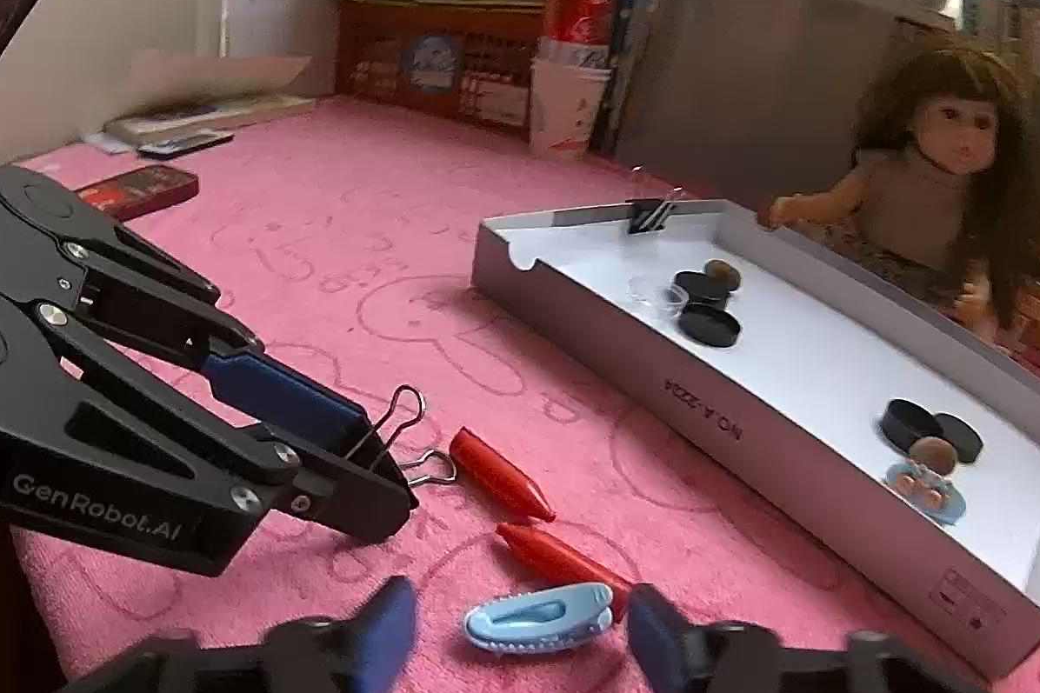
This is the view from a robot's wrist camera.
Prompt: Which object has the greater depth, the light blue oval clip at (561, 618) or the doll at (937, 206)?
[1] the doll
[2] the light blue oval clip
Response: [1]

Prompt: The light blue oval clip at (561, 618) length?
[1] 63 mm
[2] 22 mm
[3] 37 mm
[4] 13 mm
Response: [3]

Prompt: How far does the orange basket at (445, 61) lie from the point of view of this shot?
[1] 977 mm
[2] 679 mm
Response: [2]

